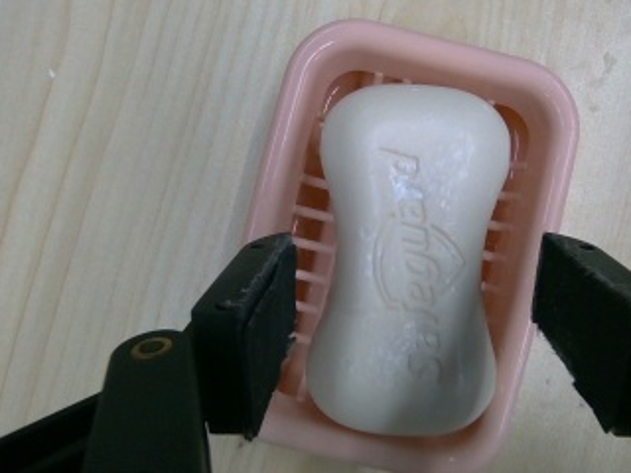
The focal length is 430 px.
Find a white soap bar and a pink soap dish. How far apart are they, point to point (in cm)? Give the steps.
White soap bar: pixel (415, 138), depth ~ 10.5 cm
Pink soap dish: pixel (355, 54), depth ~ 12.6 cm
Offset in the image plane ~ 3.4 cm
Depth offset = 12.6 - 10.5 = 2.1 cm
Total distance = sqrt(offset in the image plane**2 + depth offset**2) = sqrt(3.4**2 + 2.1**2) = 4.0 cm
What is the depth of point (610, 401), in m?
0.07
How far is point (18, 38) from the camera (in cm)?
14.7
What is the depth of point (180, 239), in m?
0.15
